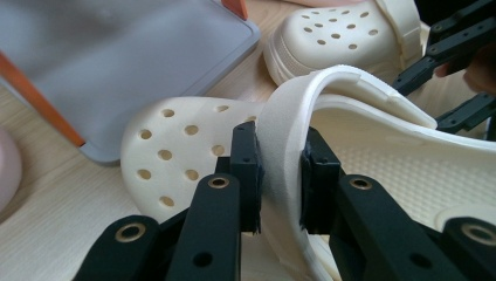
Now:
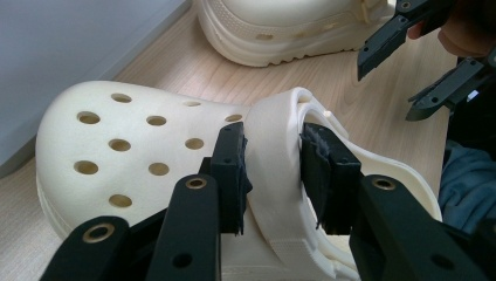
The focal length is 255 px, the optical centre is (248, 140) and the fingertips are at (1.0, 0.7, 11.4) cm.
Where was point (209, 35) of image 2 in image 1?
[273, 73]
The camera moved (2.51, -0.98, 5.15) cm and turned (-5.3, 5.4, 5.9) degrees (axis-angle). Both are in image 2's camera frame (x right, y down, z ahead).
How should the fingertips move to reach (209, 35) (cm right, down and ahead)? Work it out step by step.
Match in image 1: (273, 73)
Lens distortion: small
With the camera's turn undone = (273, 73) rotated by (5.3, -5.4, -5.9) degrees = (241, 46)
Disparity in x = 241 - 209 = 32 px
Pixels from centre = 241 - 248 = -7 px
Depth = (focal length × move right - pixels from centre × move ahead) / disparity = (255 × 2.51 - (-7) × 5.15) / 32 = (640.05 - (-36.05)) / 32 = 676.1 / 32 = 21.1 cm
Right of the camera = (x - centre x) × depth / focal length = (209 - 248) × 21.1 / 255 = -3.2 cm
Down from the camera = (y - centre y) × depth / focal length = (35 - 140) × 21.1 / 255 = -8.7 cm
Offset = (right, down, depth) - fingertips = (-3.2, -8.7, 21.1) - (1.0, 0.7, 11.4) = (-4.2, -9.4, 9.7) cm
Would closing now pinch that exact spot? no
